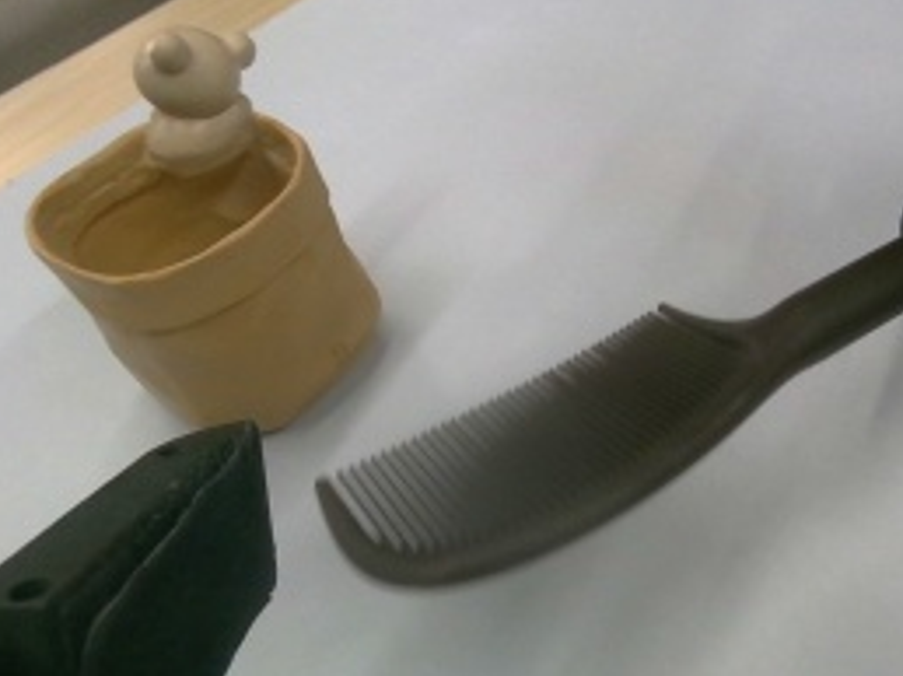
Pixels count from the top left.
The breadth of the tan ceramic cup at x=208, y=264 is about 7 cm.
